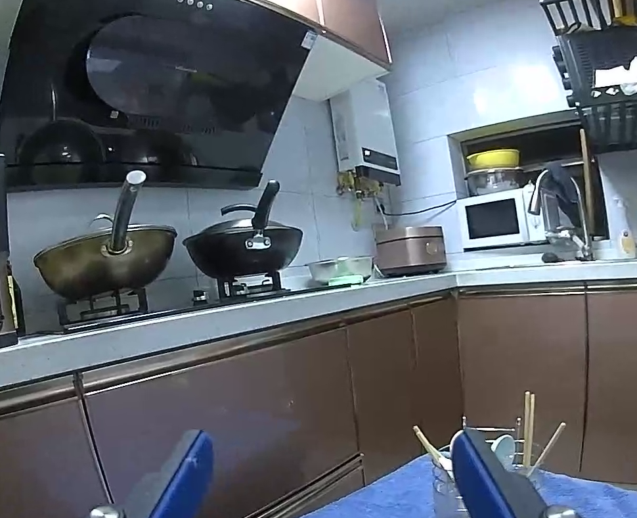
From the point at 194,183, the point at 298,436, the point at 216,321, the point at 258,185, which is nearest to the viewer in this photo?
the point at 216,321

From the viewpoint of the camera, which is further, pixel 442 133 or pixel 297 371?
pixel 442 133

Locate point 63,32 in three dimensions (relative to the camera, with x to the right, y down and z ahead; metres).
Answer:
(-0.596, -0.566, 0.703)

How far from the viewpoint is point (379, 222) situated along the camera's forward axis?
6.669 feet

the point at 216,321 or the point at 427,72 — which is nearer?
the point at 216,321

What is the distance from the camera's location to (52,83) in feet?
2.526

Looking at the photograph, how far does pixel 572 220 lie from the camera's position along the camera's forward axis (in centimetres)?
142.4

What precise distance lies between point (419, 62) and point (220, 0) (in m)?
1.370

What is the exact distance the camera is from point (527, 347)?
1.151 m

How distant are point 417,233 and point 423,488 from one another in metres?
1.239

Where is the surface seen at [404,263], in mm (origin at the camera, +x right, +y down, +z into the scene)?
(370, 14, 1725)

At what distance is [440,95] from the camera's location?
1.908 meters

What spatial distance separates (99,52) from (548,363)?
1.502 m

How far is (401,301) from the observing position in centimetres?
106.1

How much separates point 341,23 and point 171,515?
153.7 cm

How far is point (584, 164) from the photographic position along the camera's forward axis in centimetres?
139.3

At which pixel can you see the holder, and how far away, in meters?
(448, 517), 0.410 meters

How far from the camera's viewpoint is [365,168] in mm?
1784
